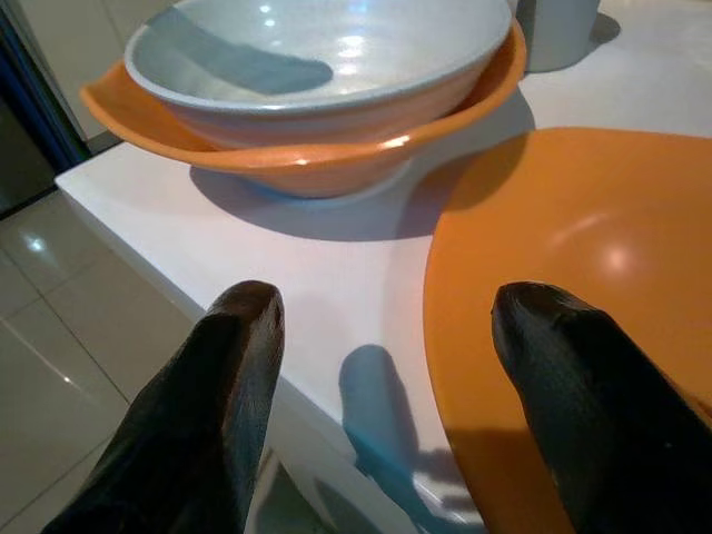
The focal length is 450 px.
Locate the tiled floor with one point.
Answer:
[45, 367]

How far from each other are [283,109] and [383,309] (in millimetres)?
80

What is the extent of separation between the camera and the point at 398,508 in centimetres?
15.1

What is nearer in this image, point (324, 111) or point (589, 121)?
point (324, 111)

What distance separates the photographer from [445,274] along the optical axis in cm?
16.3

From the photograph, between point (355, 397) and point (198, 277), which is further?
point (198, 277)

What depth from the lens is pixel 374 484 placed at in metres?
0.16

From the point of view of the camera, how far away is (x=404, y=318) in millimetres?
165

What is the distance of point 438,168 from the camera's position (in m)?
0.23

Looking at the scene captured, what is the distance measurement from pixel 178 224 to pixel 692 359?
214 mm

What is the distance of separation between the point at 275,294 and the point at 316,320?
0.238ft

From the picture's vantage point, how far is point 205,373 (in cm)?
6.7

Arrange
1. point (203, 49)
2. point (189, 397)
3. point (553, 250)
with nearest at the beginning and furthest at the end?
point (189, 397), point (553, 250), point (203, 49)

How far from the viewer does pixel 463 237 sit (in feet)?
0.57

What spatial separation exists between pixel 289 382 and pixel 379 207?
92 millimetres

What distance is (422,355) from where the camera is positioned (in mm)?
154

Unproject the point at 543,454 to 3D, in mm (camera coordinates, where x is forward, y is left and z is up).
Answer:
(86, -36, -37)

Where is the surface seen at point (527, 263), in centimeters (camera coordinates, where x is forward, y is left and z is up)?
(16.9, -6.5, 0.0)
